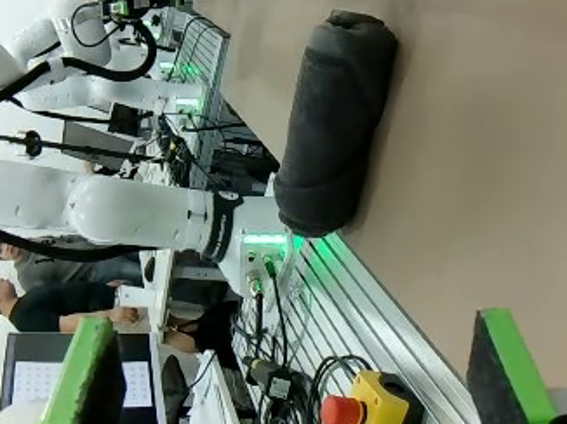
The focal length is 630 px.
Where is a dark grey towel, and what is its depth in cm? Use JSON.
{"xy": [352, 49], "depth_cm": 53.1}
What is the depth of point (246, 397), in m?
1.226
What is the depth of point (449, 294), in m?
0.438
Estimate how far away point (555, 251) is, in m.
0.347
